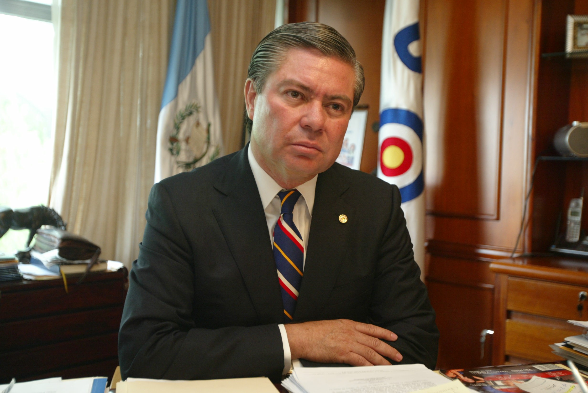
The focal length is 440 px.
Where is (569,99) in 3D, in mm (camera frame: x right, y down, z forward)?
(1632, -576, 2590)

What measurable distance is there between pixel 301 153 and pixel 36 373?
169 cm

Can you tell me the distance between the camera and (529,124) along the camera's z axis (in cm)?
243

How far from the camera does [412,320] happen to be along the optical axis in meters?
1.27

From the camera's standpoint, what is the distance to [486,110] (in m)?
2.62

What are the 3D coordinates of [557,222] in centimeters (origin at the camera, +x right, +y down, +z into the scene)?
(156, 15, 258)

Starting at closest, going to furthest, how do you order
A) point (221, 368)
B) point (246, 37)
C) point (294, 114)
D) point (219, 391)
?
point (219, 391) → point (221, 368) → point (294, 114) → point (246, 37)

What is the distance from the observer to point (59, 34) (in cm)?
258

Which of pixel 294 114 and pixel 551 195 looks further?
pixel 551 195

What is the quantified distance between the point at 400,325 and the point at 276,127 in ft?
2.21

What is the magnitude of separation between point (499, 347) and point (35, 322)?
2.22m

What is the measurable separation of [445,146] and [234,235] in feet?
6.31

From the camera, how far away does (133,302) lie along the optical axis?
1124mm

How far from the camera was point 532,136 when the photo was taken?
2.41 meters

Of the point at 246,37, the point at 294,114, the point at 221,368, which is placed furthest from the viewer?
the point at 246,37

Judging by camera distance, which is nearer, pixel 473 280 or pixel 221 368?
pixel 221 368

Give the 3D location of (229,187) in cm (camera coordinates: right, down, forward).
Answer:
(-20, -3, 136)

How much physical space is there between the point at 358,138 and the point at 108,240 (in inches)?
74.2

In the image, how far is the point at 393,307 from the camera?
1.31 meters

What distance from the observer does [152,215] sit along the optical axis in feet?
4.21

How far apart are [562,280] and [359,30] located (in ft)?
7.32

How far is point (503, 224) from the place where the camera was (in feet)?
8.34
